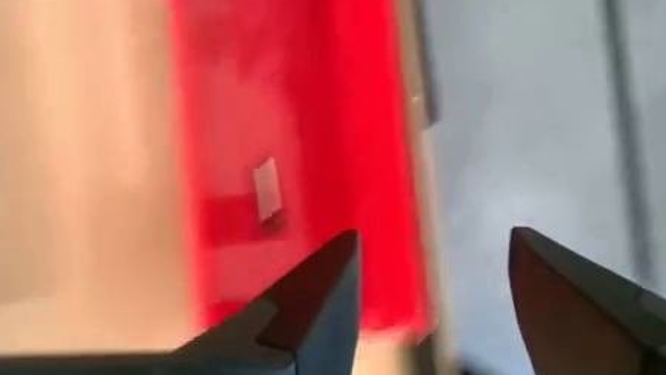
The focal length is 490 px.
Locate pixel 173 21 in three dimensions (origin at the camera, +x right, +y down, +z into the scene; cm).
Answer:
(-9.2, -9.8, 29.4)

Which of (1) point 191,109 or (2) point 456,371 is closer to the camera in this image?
(1) point 191,109

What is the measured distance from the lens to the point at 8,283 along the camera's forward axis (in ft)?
0.937

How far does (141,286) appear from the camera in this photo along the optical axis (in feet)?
0.997

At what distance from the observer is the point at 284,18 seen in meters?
0.311

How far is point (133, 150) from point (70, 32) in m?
0.073

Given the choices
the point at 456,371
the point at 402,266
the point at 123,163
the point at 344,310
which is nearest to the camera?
the point at 344,310

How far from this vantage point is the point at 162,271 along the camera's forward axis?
30.6 centimetres

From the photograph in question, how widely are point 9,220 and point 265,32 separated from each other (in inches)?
7.03

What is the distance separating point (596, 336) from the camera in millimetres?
66

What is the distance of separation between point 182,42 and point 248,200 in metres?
0.103

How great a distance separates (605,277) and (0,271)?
308 mm

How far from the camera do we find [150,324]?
1.003 feet

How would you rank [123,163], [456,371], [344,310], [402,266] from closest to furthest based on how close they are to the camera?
1. [344,310]
2. [402,266]
3. [123,163]
4. [456,371]

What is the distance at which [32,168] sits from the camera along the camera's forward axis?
0.287 meters

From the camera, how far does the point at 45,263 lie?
290 millimetres

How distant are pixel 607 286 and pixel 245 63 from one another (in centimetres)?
27.4

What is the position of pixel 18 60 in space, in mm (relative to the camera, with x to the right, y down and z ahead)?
(-168, -69, 279)

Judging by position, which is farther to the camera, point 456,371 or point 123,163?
point 456,371

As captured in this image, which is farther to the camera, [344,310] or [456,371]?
[456,371]

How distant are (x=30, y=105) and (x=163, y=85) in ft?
0.225

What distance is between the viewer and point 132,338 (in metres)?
0.303

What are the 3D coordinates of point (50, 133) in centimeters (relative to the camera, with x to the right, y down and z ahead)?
(-15.7, -3.0, 28.8)
